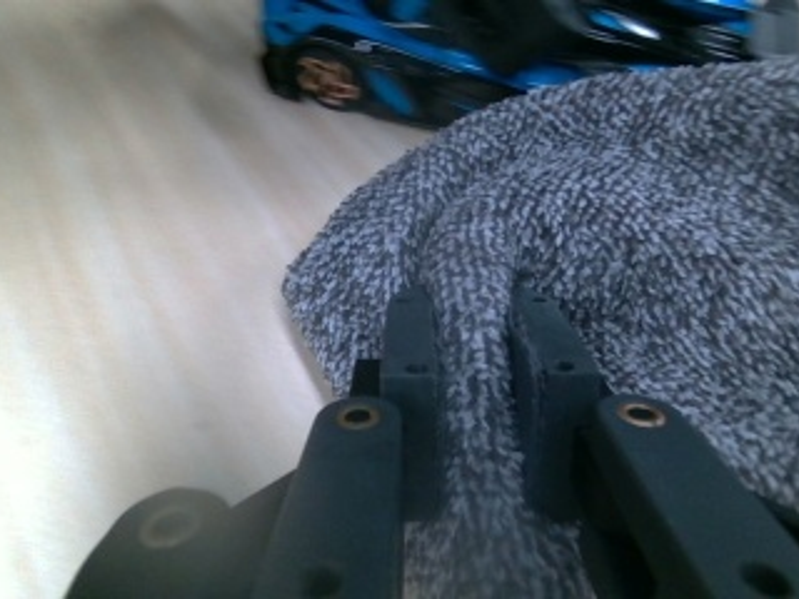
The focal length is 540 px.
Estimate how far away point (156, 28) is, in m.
0.18
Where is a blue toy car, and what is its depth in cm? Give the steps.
Position in the image: (413, 61)
Endpoints: (263, 63), (702, 63)
Size in the image = 702 - 263 = 439 px
Actual size ≈ 12.1 cm
Distance from the camera = focal length × actual size / size in the image = 540 × 12.1 / 439 = 14.9 cm
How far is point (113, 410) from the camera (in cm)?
12.7
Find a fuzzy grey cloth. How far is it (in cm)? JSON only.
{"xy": [707, 200], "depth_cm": 10.7}
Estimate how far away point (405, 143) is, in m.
0.16
